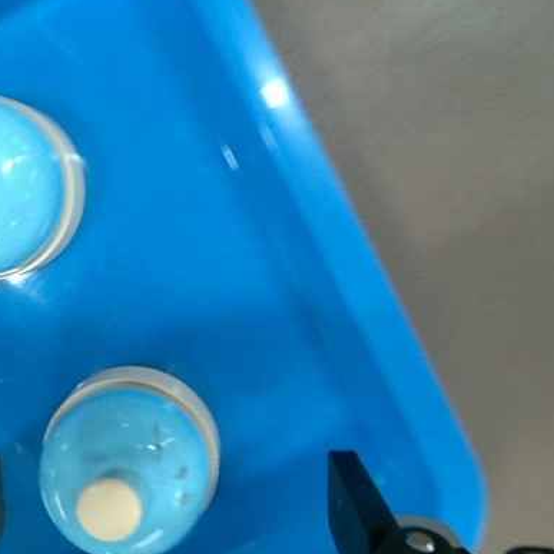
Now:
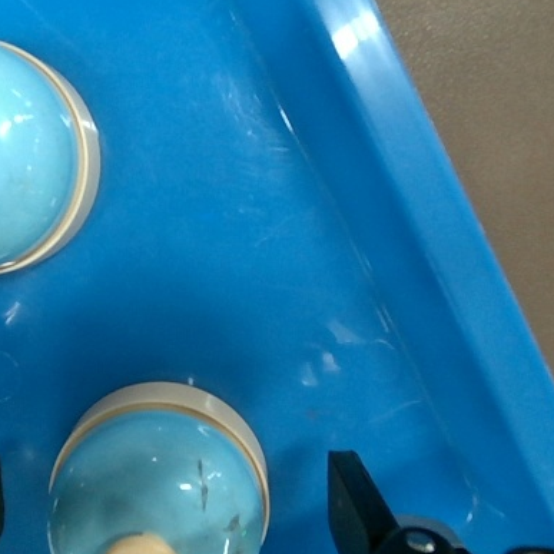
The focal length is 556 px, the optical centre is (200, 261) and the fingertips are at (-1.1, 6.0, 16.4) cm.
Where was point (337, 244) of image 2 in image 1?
[270, 257]
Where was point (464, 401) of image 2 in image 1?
[367, 382]
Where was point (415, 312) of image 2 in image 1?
[329, 313]
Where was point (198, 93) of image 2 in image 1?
[163, 137]
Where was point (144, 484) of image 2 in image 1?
[113, 444]
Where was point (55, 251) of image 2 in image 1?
[49, 260]
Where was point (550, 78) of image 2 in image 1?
[440, 125]
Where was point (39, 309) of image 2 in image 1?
[37, 307]
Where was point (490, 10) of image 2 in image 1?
[391, 72]
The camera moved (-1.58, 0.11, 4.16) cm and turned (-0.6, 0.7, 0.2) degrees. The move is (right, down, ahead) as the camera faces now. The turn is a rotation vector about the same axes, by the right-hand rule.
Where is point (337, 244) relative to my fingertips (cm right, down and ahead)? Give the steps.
In image 1: (270, 257)
Lens distortion: small
With the camera's turn undone = (270, 257) rotated by (0.6, -0.7, -0.2) degrees = (263, 251)
Shift in x = 263 - 337 = -74 px
Pixels from centre = 263 - 200 = 63 px
Depth = (focal length × move right - pixels from centre × move ahead) / shift = (556 × (-1.58) - 63 × 4.16) / (-74) = (-878.48 - 262.08) / (-74) = -1140.56 / (-74) = 15.4 cm
Right of the camera = (x - centre x) × depth / focal length = (337 - 200) × 15.4 / 556 = 3.8 cm
Down from the camera = (y - centre y) × depth / focal length = (244 - 261) × 15.4 / 556 = -0.5 cm
From the fingertips = (right, down, depth) - fingertips = (3.8, -0.5, 15.4) - (-1.1, 6.0, 16.4) = (4.9, -6.5, -1.0) cm
Between the fingers? no
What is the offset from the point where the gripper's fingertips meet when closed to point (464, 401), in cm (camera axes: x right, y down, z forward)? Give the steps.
In image 1: (367, 382)
Lens distortion: small
With the camera's turn undone = (367, 382) rotated by (0.6, -0.7, -0.2) degrees = (360, 375)
Shift in x = 360 - 464 = -104 px
Pixels from centre = 360 - 200 = 160 px
Depth = (focal length × move right - pixels from centre × move ahead) / shift = (556 × (-1.58) - 160 × 4.16) / (-104) = (-878.48 - 665.6) / (-104) = -1544.08 / (-104) = 14.8 cm
Right of the camera = (x - centre x) × depth / focal length = (464 - 200) × 14.8 / 556 = 7.0 cm
Down from the camera = (y - centre y) × depth / focal length = (401 - 261) × 14.8 / 556 = 3.7 cm
From the fingertips = (right, down, depth) - fingertips = (7.0, 3.7, 14.8) - (-1.1, 6.0, 16.4) = (8.1, -2.3, -1.6) cm
Between the fingers? no
